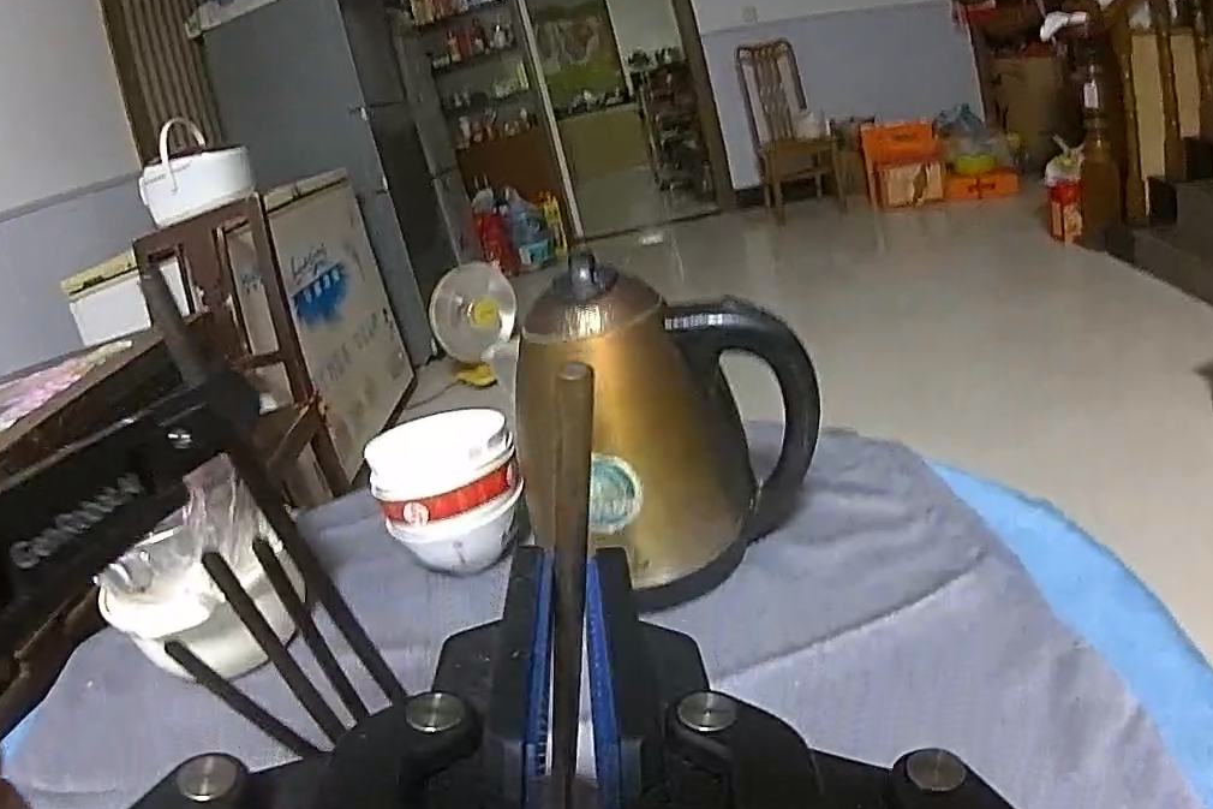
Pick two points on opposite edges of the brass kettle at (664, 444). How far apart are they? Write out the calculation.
True size ≈ 20.4 cm
Endpoints: (515, 397), (799, 488)
Size in pixels = sqrt((799 - 515)^2 + (488 - 397)^2) = 298 px
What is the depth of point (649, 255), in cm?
397.5
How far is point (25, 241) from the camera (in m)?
1.652
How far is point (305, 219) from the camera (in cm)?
214.6
